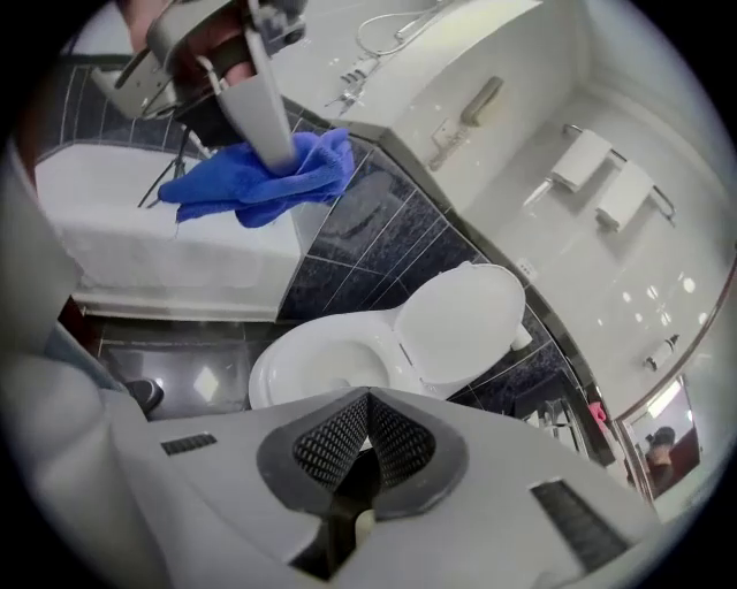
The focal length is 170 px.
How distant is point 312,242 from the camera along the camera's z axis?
560 millimetres

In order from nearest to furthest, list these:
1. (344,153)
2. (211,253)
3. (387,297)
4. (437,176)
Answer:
(344,153) → (211,253) → (437,176) → (387,297)

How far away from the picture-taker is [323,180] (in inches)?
4.33

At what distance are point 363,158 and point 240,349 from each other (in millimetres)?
856

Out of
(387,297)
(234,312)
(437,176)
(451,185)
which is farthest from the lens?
(387,297)

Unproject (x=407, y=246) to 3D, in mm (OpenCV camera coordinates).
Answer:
(176, -254, 803)

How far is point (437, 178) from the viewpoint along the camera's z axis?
0.544 m

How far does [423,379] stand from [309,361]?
1.233 feet

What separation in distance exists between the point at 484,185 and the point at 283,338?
39.89 inches

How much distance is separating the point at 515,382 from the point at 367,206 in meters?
0.891

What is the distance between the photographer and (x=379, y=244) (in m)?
0.713

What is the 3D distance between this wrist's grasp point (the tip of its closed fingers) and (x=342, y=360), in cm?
47.9

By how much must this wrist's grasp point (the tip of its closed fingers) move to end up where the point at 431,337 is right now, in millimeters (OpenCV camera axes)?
(217, 79, 467)

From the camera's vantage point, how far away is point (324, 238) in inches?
22.45

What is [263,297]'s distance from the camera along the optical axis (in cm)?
68.1

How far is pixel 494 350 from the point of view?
44.9cm

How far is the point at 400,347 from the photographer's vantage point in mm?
593

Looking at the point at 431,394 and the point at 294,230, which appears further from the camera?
the point at 294,230

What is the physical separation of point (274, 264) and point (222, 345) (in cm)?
43.0

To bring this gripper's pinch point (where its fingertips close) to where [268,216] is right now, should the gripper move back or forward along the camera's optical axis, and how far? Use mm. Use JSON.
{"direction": "forward", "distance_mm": 30}

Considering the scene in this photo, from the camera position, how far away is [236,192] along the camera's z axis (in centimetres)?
9.4

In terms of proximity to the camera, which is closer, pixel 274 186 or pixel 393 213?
pixel 274 186

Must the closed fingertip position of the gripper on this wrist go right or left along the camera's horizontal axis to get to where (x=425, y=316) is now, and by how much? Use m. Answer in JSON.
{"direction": "right", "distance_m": 0.203}

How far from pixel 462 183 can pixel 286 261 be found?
2.569 feet

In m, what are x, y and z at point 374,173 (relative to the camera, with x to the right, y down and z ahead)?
(0.013, -0.377, 0.449)

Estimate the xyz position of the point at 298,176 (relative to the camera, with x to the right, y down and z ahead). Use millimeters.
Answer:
(-50, -87, 102)
